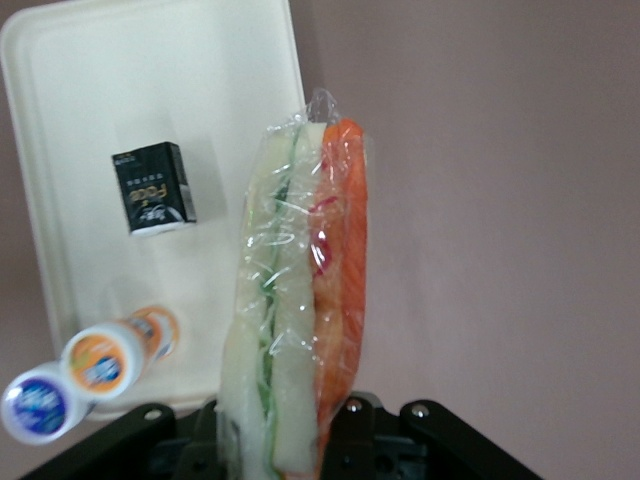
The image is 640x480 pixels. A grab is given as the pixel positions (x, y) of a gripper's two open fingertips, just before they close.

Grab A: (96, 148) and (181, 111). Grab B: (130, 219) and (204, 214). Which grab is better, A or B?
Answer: B

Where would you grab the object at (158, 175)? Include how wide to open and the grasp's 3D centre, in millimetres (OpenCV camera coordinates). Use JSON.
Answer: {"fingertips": [[121, 214], [205, 183]], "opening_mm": 83, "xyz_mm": [-145, -37, 346]}

